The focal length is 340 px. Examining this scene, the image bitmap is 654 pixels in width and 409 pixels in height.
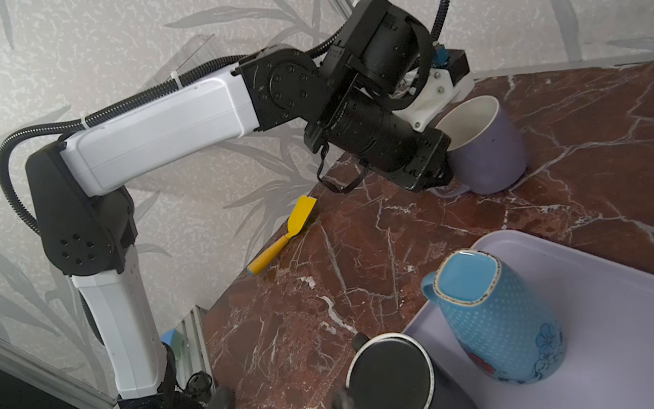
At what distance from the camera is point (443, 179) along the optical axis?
1.522 ft

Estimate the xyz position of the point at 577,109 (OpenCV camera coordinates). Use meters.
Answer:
(0.318, -0.115, 0.495)

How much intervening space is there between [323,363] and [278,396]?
8.4 centimetres

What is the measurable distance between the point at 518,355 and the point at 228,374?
45.1 centimetres

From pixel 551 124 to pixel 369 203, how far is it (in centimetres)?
27.6

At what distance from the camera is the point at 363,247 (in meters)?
0.57

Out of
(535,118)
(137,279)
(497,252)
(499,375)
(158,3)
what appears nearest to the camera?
(499,375)

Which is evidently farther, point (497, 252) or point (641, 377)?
point (497, 252)

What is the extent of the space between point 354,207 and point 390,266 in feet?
0.56

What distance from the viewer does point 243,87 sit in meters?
0.29

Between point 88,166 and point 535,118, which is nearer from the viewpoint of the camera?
point 88,166

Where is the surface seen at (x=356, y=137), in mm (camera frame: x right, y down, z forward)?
(26, -63, 348)

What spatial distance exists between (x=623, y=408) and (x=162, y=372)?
1.574 feet

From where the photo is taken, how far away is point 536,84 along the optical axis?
1.875ft

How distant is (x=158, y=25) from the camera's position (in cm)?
64.0

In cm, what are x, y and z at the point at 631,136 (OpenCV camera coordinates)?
(32.7, -7.0, 42.7)

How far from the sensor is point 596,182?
1.362 feet

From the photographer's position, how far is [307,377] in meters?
0.47

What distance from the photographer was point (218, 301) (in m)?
0.75

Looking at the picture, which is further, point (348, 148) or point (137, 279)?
point (137, 279)

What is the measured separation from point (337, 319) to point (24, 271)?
2.103 ft

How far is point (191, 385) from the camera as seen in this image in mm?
579

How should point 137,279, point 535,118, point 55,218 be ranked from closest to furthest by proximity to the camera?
point 55,218 < point 137,279 < point 535,118
